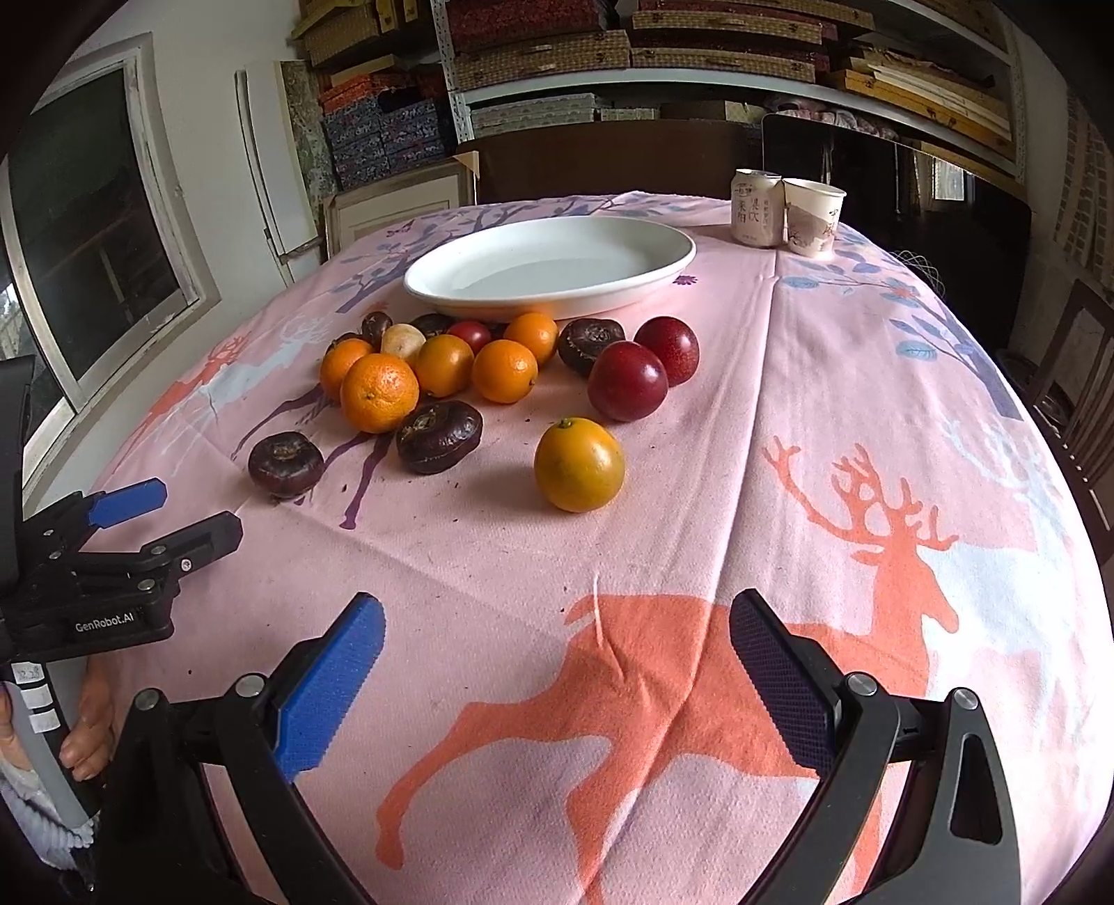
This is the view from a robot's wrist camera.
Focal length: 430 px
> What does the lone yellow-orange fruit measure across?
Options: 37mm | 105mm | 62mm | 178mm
37mm
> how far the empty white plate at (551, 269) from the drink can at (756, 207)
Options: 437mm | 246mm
246mm
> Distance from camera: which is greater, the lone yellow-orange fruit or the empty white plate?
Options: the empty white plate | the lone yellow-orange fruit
the empty white plate
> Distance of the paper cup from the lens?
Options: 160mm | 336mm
336mm
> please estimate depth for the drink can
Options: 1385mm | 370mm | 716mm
370mm
